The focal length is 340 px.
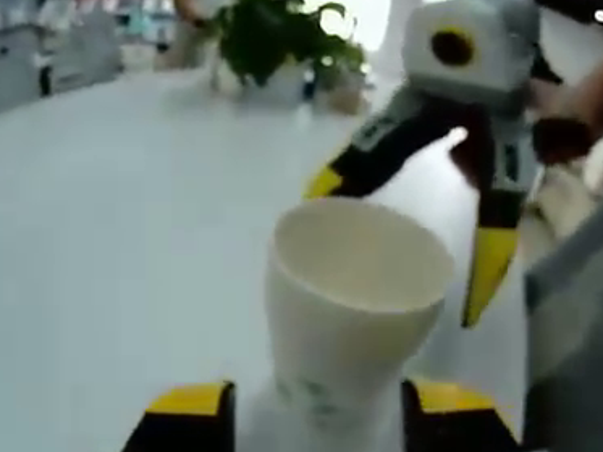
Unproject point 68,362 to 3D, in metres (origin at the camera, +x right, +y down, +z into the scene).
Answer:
(-0.153, 0.087, 0.174)

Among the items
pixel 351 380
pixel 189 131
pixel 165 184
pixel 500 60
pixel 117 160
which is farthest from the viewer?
pixel 189 131

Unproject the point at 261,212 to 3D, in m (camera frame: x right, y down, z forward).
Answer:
(-0.042, -0.015, 0.362)

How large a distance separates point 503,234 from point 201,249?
9.38 inches

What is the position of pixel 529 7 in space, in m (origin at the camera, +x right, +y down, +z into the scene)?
(0.129, -0.128, 0.135)

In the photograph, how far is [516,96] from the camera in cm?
16.2

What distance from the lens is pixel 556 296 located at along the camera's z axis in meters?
0.289

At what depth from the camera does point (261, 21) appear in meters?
0.653

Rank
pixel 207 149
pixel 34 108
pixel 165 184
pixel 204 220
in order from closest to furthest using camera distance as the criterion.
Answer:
1. pixel 204 220
2. pixel 165 184
3. pixel 207 149
4. pixel 34 108

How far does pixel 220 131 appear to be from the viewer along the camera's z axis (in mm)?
575

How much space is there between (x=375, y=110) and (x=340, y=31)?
0.257 m

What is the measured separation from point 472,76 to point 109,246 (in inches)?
12.32

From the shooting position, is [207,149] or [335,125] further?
[335,125]

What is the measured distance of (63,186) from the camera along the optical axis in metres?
0.358

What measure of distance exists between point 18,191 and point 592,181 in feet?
16.255

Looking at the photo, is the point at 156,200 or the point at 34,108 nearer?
the point at 156,200

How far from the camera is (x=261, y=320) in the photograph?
0.236 meters

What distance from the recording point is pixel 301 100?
0.849 meters

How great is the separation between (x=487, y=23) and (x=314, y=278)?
0.161 m

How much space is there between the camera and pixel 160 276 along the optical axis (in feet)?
0.848

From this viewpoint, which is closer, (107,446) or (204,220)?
(107,446)

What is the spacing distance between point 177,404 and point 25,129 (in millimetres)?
758

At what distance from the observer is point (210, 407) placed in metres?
0.089
